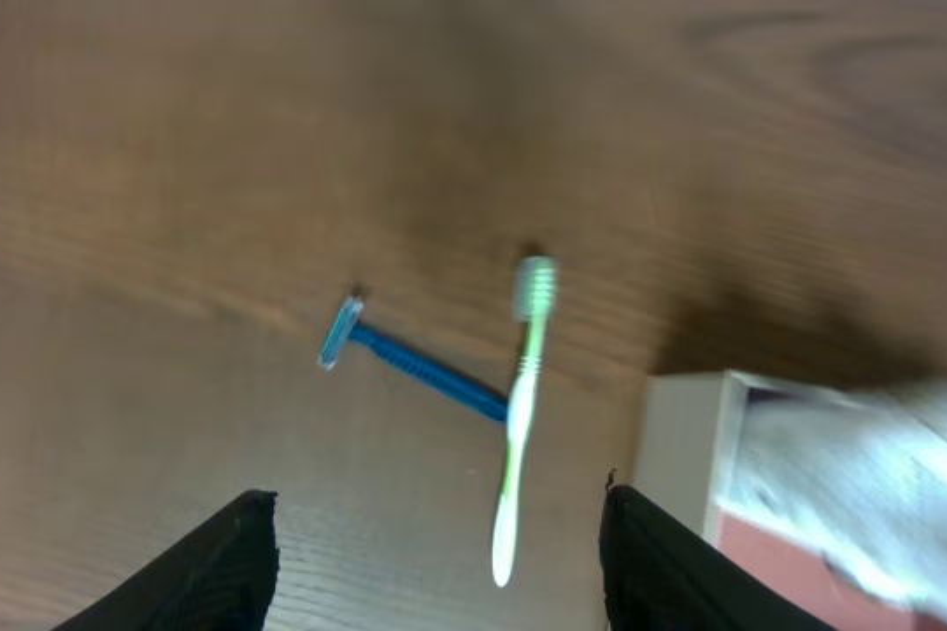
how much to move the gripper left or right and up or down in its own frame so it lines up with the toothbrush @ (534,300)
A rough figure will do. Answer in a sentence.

Move the gripper 0.07 m right and 0.07 m down.

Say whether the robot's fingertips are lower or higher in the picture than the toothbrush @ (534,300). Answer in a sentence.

In the picture, the robot's fingertips appear lower than the toothbrush @ (534,300).

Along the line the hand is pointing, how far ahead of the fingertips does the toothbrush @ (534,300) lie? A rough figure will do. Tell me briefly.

Estimated 0.25 m.

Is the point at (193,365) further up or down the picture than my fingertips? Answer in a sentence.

In the picture, the point at (193,365) appears further up.

